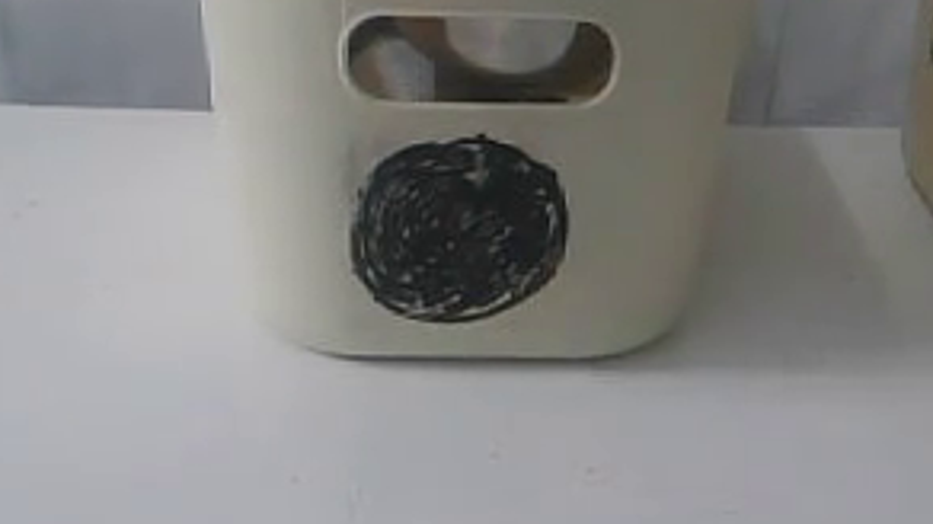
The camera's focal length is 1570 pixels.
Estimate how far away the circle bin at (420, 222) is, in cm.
46.7
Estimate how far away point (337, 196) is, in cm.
47.3
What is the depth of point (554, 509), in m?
0.452
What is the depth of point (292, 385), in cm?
50.5
